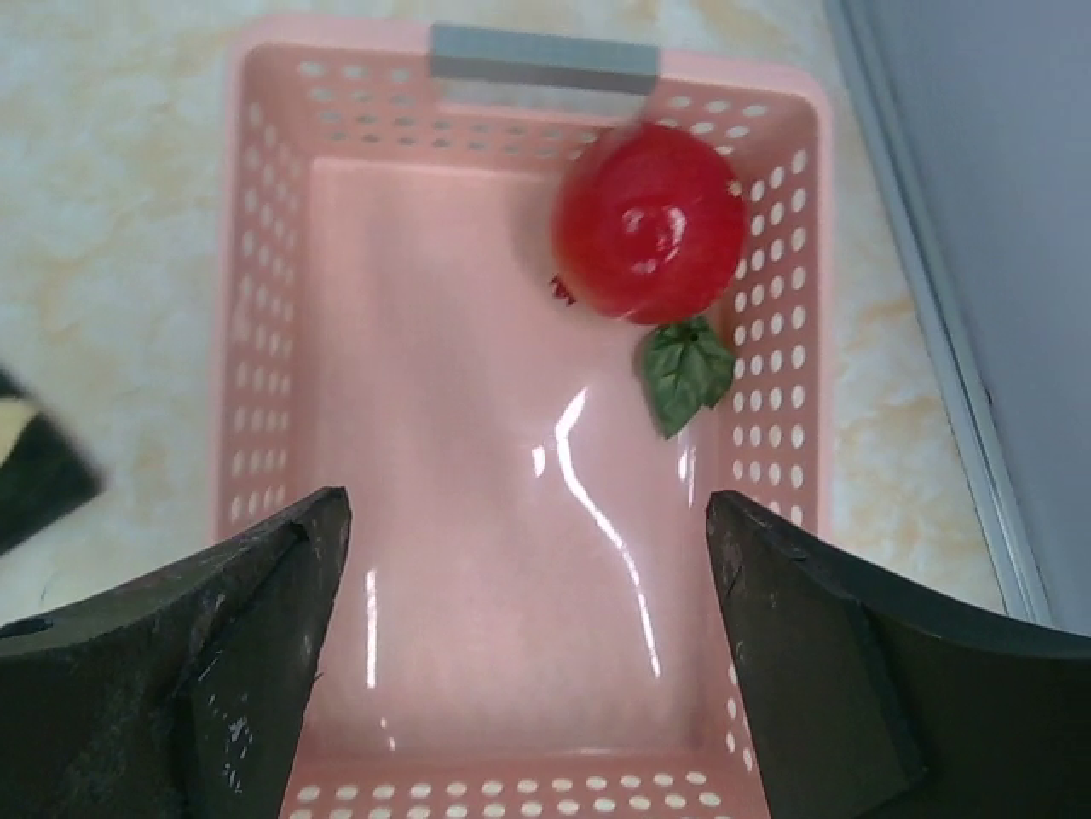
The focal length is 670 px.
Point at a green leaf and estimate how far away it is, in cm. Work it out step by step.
Pixel: (687, 367)
Endpoints: (652, 333), (707, 407)
Size in pixels = sqrt((707 - 652)^2 + (407 - 333)^2) = 92 px
Actual size ≈ 4.3 cm
Depth = focal length * actual size / size in pixels = 670 * 4.3 / 92 = 31.3 cm
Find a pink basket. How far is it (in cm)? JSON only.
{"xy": [529, 661], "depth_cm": 29.9}
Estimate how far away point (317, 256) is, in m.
0.29
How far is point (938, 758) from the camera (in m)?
0.07
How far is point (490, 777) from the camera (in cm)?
28.3
